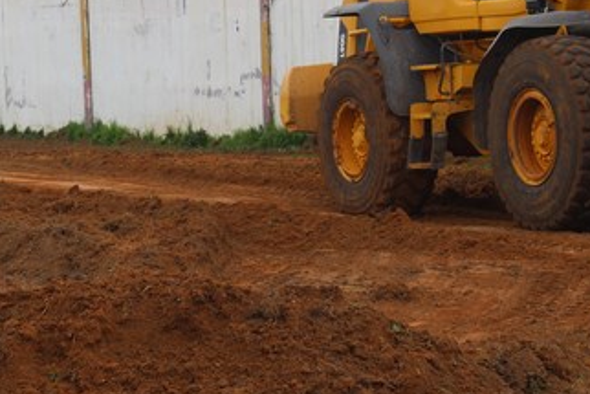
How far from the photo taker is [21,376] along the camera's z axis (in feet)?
26.1

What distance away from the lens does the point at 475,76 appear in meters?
13.9

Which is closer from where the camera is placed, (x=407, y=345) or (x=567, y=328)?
(x=407, y=345)

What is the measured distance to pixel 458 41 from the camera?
14381mm

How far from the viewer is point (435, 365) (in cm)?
808

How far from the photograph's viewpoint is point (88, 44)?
25807 millimetres

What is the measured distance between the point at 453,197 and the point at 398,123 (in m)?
1.82

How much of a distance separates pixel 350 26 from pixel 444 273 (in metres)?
3.90

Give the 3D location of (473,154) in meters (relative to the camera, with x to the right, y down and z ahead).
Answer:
(1.33, -0.32, 14.69)

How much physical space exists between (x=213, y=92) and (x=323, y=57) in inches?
100

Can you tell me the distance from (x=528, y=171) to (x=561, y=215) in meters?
0.58

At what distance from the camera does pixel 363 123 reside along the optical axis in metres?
15.0

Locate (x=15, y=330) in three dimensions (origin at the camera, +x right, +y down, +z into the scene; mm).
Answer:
(-1179, 565, 8256)

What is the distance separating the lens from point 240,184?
18496mm

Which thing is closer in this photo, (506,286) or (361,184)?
(506,286)

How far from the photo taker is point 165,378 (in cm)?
789

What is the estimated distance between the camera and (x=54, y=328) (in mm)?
8269

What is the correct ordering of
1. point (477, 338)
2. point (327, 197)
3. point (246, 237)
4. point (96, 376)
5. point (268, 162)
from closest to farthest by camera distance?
point (96, 376) < point (477, 338) < point (246, 237) < point (327, 197) < point (268, 162)

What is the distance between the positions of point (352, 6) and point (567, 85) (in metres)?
3.05

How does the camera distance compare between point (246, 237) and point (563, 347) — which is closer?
point (563, 347)

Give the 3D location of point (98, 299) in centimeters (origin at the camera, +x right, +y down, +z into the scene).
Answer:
(-87, 45, 860)

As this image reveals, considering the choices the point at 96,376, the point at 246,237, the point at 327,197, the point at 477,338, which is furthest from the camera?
the point at 327,197

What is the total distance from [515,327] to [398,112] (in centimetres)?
436
